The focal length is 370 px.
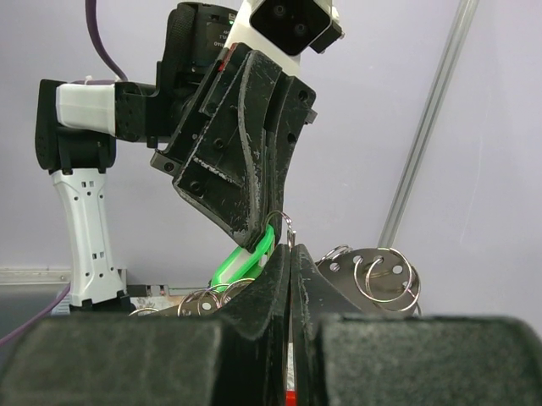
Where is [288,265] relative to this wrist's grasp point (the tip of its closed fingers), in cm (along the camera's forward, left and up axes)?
(-3.2, 0.3, 0.0)

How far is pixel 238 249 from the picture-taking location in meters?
0.186

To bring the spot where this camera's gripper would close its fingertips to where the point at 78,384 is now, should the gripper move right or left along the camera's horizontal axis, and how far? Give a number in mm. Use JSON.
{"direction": "left", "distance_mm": 25}

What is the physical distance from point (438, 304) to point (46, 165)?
89.5 centimetres

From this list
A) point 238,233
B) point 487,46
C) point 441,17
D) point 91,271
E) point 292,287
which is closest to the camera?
point 292,287

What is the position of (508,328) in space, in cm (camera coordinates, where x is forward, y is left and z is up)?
(3.2, -2.2, -1.2)

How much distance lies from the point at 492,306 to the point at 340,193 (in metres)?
0.452

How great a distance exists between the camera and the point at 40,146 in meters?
0.514

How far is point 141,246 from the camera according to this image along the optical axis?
2.873 feet

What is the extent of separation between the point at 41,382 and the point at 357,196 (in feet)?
3.362

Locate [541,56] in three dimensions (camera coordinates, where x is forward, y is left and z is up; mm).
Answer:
(713, -555, 301)

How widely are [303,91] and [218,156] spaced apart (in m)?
0.071

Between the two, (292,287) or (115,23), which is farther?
(115,23)

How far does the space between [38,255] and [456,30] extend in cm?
112.0

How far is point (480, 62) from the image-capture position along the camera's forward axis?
84.8 centimetres

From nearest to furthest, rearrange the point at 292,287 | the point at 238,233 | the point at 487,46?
the point at 292,287, the point at 238,233, the point at 487,46

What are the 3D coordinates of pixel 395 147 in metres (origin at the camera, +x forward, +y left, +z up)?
(0.998, -0.345, 0.154)

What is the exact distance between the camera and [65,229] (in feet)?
2.647

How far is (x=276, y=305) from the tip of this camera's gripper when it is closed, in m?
0.065

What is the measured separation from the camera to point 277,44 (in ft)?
0.811

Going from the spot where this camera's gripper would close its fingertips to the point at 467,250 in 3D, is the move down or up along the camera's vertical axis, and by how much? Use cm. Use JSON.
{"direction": "down", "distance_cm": 9.5}

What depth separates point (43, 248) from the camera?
2.647 ft

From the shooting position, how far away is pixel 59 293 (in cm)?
76.7

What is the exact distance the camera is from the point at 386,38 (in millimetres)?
870

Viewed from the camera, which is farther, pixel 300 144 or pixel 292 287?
pixel 300 144

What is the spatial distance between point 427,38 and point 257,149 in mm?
896

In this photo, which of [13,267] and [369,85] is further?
[369,85]
